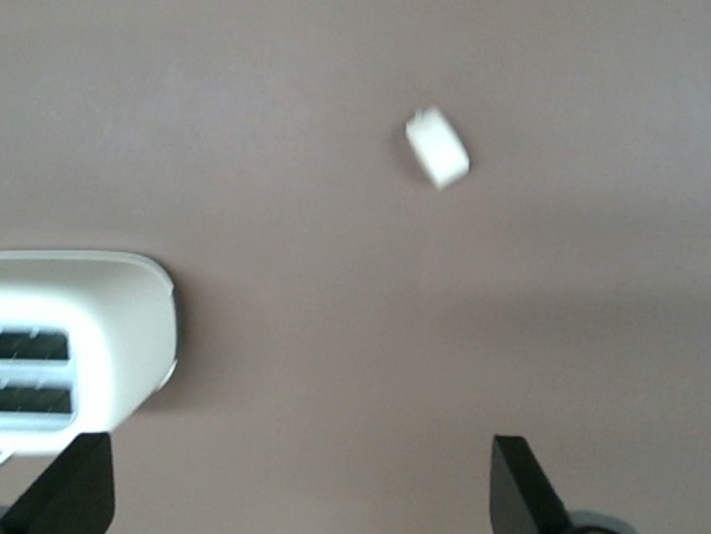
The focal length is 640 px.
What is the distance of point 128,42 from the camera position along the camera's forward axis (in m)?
0.586

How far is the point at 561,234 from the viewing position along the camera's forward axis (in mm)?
603

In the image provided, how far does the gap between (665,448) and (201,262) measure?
0.483m

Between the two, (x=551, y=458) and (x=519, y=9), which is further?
(x=551, y=458)

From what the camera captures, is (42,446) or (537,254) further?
(537,254)

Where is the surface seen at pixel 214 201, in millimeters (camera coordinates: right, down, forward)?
(-135, -63, 609)

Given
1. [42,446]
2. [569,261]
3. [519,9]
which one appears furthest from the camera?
[569,261]

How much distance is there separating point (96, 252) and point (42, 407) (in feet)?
0.538

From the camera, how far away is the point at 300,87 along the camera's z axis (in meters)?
0.588

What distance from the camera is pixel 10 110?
1.973 feet

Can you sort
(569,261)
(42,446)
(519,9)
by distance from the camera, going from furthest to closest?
(569,261) → (519,9) → (42,446)

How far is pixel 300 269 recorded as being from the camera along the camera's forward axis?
2.026ft

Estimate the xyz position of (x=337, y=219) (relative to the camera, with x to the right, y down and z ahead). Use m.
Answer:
(-0.018, -0.045, 0.608)

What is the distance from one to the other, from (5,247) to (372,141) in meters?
0.376

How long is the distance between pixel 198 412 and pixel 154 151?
0.260m

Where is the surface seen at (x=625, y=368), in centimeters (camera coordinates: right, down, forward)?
(25.7, 9.7, 62.2)

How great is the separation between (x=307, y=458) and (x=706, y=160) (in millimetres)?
473

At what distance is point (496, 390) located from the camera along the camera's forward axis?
63.0 centimetres

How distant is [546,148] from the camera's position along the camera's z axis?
1.935 feet

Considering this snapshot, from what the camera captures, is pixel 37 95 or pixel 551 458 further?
pixel 551 458

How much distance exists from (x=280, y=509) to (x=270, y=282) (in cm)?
23.3

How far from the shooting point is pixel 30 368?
497mm

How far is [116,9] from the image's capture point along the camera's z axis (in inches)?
22.90
